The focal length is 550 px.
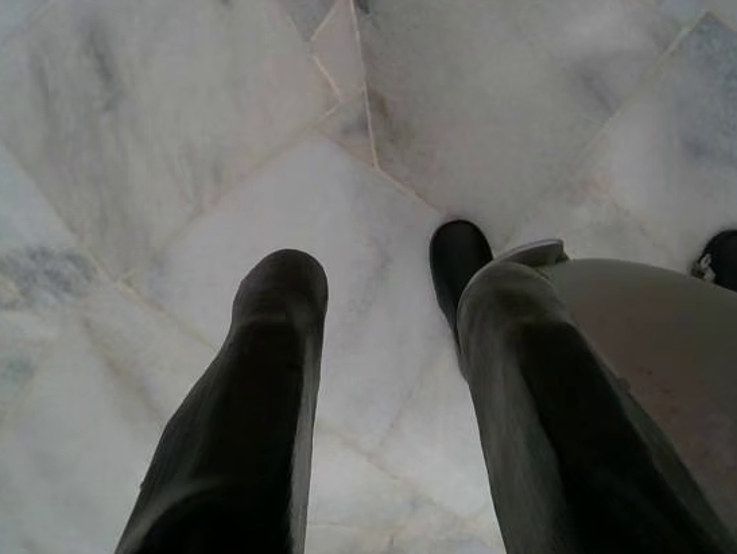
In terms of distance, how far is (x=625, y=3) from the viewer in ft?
1.937

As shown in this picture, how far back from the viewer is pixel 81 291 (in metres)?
0.680

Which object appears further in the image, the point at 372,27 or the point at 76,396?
the point at 76,396

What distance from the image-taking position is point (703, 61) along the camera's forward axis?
1.940 feet

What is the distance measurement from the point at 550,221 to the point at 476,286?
55.9cm

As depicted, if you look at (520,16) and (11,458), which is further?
(11,458)

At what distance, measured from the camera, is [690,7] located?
0.586 metres

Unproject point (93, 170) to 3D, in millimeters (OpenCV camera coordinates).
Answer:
(-338, -131, 661)

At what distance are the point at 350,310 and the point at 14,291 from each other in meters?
0.436

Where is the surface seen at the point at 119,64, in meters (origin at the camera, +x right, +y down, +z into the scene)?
(-0.299, -0.255, 0.643)

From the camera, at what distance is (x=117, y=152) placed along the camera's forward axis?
0.655 metres

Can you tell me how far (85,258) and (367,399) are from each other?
15.46 inches

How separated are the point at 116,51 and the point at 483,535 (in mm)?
734

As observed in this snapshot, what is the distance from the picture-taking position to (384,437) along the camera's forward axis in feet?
2.194

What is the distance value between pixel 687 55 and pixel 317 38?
0.405 meters

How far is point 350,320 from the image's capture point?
654mm

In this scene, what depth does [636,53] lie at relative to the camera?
59.5 cm

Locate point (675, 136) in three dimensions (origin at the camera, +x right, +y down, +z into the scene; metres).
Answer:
(0.336, -0.153, 0.602)

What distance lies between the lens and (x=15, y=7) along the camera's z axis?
2.117ft

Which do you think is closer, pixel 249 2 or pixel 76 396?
pixel 249 2

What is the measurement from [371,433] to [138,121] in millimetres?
471
